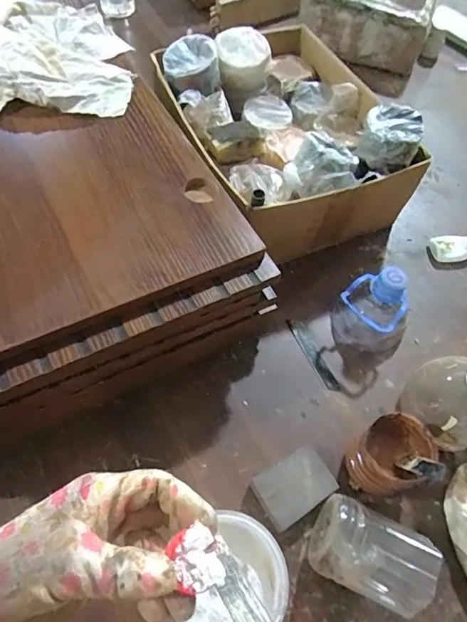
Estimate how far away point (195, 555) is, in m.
0.252
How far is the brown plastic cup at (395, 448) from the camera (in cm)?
44.9
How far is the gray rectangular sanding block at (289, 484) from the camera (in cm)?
44.8
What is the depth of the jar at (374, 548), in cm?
40.8
